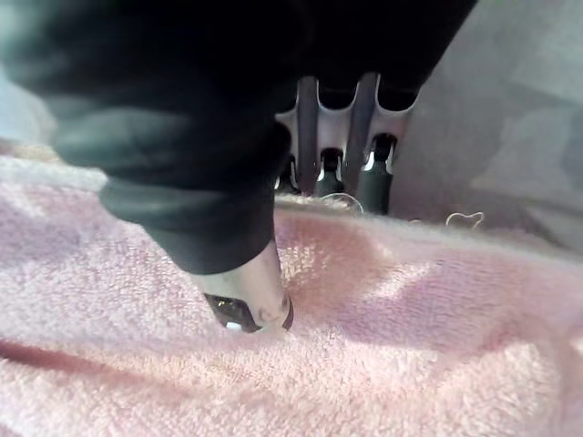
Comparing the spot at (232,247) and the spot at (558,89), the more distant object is the spot at (558,89).
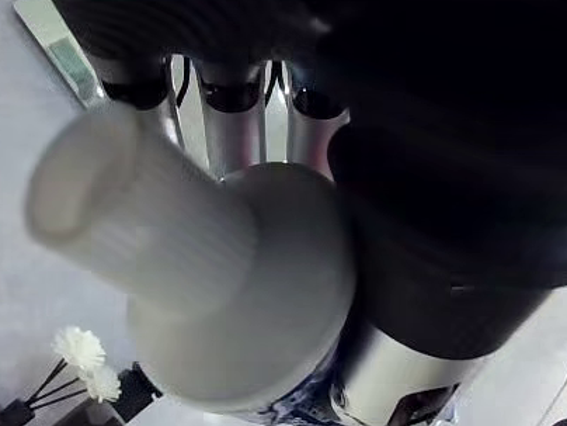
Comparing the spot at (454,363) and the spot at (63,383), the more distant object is the spot at (63,383).
